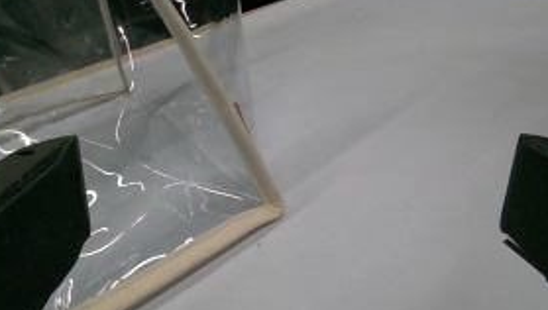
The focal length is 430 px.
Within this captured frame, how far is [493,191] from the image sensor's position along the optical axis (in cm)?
22.2

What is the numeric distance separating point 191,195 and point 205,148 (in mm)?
51

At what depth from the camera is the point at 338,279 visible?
0.605ft

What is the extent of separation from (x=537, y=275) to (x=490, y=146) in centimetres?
10.1

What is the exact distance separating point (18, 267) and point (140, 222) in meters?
0.167

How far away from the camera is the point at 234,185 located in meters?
0.252

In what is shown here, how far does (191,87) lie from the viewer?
0.386 metres

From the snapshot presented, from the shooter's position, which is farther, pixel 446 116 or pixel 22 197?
pixel 446 116

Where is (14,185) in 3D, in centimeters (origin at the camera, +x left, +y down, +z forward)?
(4.3, 0.5, 6.9)

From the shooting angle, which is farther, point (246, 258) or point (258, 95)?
point (258, 95)

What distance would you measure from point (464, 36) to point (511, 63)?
81 mm

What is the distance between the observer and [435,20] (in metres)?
0.474

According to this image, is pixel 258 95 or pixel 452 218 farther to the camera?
pixel 258 95

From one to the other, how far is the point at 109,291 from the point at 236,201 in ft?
0.274

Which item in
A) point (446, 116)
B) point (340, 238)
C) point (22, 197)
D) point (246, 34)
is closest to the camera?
point (22, 197)

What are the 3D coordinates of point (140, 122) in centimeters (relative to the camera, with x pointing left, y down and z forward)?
(10.6, -2.6, 33.7)

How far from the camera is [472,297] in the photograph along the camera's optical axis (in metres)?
0.170

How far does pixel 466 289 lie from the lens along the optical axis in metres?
0.174

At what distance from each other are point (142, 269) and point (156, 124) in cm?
15.0

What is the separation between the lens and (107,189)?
26.1 centimetres

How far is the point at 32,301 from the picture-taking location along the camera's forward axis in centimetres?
7.2

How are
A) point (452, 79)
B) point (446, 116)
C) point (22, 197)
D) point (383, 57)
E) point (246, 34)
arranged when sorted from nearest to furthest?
point (22, 197) < point (446, 116) < point (452, 79) < point (383, 57) < point (246, 34)

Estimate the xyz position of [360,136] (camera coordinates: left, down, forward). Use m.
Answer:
(-0.057, -0.012, 0.282)
